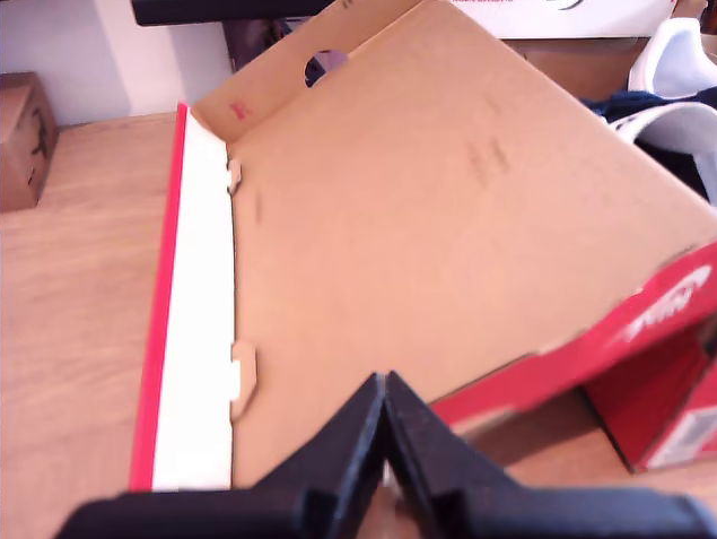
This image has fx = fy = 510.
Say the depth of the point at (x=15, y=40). That's 45.3 cm.
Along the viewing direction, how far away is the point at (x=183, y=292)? Approximately 25.8 cm.
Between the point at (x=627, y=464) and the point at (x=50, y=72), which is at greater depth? The point at (x=50, y=72) is further.
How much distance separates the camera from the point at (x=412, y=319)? 19.8 cm.
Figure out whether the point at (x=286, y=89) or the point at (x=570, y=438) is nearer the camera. The point at (x=570, y=438).
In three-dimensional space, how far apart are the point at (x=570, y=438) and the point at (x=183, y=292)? Roughly 19.7 cm.
